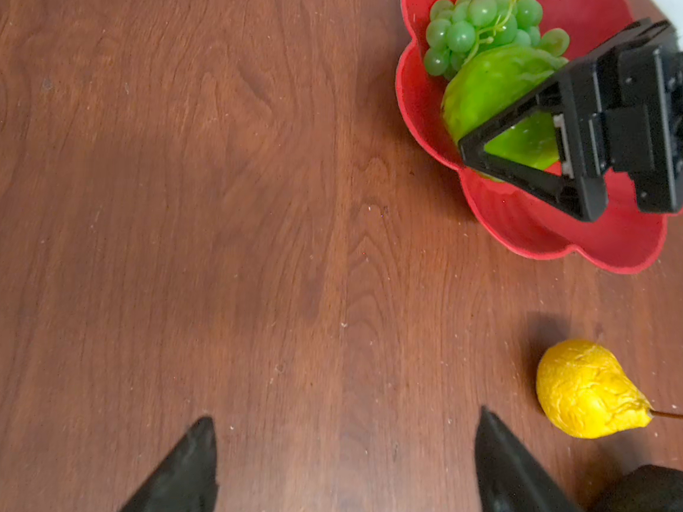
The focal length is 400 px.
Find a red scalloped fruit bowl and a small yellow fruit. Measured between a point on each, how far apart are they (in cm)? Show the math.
Red scalloped fruit bowl: at (619, 243), depth ≈ 26.7 cm
Small yellow fruit: at (591, 400), depth ≈ 22.9 cm
Offset in the image plane ≈ 9.1 cm
Depth offset = 26.7 − 22.9 = 3.8 cm
Straight-line distance = √(offset in the image plane² + depth offset²) = √(9.1² + 3.8²) = 9.9 cm
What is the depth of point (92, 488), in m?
0.192
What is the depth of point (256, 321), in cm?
23.3
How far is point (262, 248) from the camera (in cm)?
24.5
